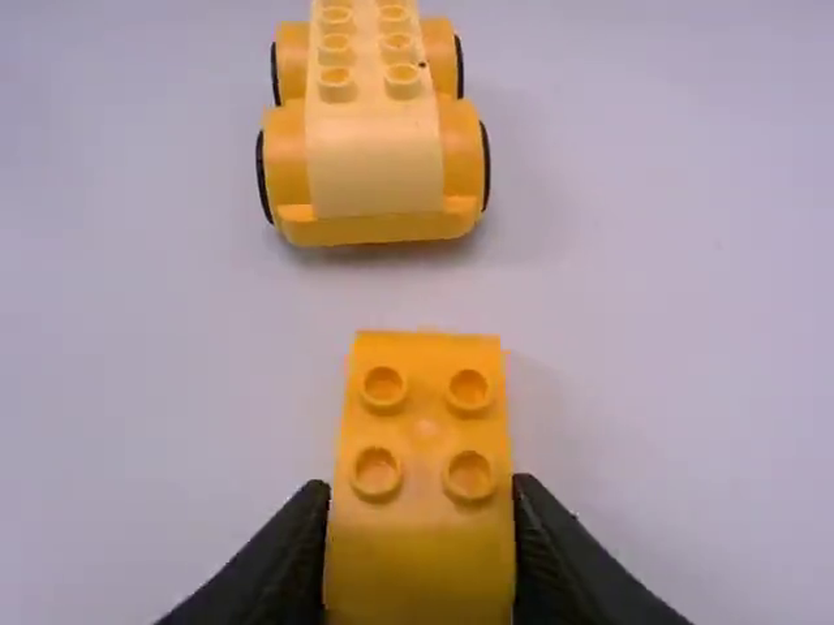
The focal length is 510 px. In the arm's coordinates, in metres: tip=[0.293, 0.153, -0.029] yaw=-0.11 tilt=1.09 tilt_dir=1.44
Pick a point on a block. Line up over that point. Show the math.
Block: pixel (424, 422)
Going straight down, the gripper lands at: (422, 505)
Error right in the image ≈ 0.000 m
Error up in the image ≈ 0.011 m
Image right, in the arm's axes = (cos(yaw), sin(yaw)) = (cos(-0.11), sin(-0.11)) = (0.994, -0.110)
Image up, in the arm's axes = (-sin(yaw), cos(yaw)) = (0.110, 0.994)
Move = error right × image right + error up × image up = 0.000 × (0.994, -0.110) + 0.011 × (0.110, 0.994) = (0.001, 0.011) m
Goal = tip + move = (0.293, 0.153) + (0.001, 0.011) = (0.294, 0.164) m
Length of the move = √(0.001² + 0.011²) = 0.011 m
Lined up already (within 0.02 m)? 0.011 < 0.02, so yes
